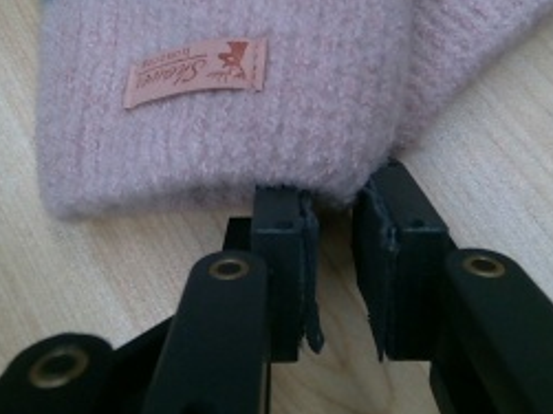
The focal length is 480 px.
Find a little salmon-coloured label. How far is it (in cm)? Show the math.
Pixel: (197, 71)
Opposite edges: (129, 80), (264, 61)
Size in pixels = sqrt((264 - 129)^2 + (80 - 61)^2) = 136 px
Real size: about 2.7 cm
Distance = focal length * real size / size in pixels = 480 * 2.7 / 136 = 9.5 cm
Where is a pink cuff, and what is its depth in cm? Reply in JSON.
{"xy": [225, 113], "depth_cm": 8.0}
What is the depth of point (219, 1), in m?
0.103
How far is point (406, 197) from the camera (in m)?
0.078
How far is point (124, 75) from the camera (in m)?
0.086
